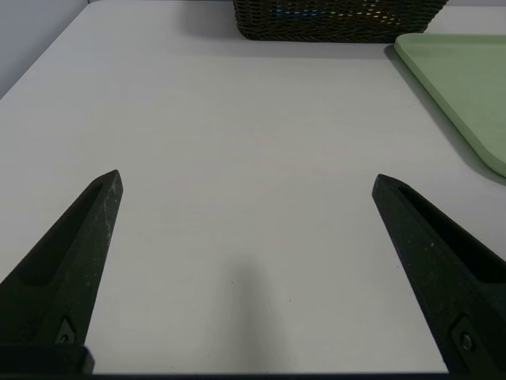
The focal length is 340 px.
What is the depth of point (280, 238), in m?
0.216
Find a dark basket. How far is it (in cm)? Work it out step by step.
Pixel: (297, 20)
Opposite edges: (236, 21), (429, 21)
Size in the image = 429 - 236 = 193 px
Real size: about 23.4 cm
Distance = focal length * real size / size in the image = 340 * 23.4 / 193 = 41.2 cm
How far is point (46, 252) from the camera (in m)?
0.082
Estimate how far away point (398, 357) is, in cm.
16.5
